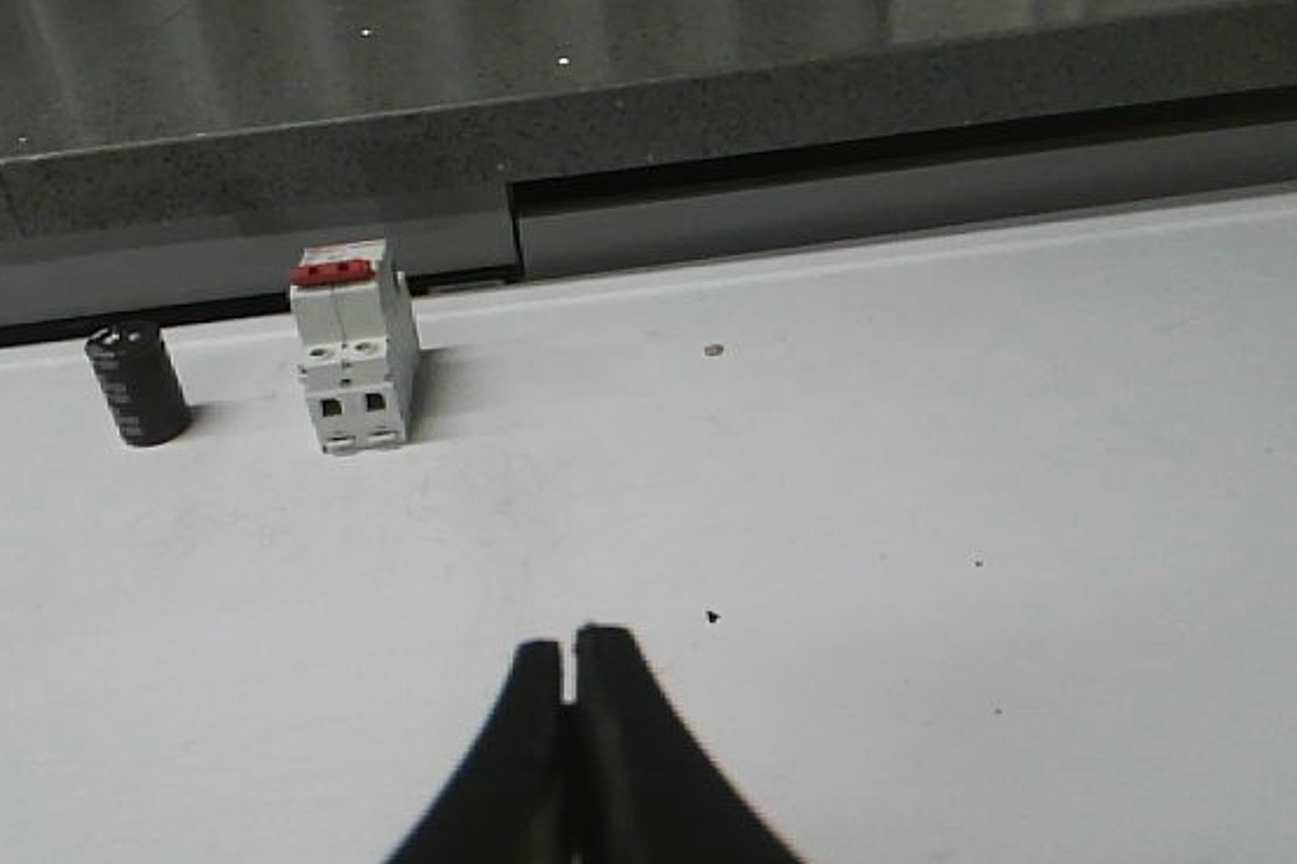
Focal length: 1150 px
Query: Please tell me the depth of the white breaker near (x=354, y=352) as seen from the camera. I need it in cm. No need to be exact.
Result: 45
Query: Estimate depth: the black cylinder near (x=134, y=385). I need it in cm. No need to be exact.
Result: 47
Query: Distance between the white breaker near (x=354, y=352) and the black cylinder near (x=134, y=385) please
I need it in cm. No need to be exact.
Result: 10
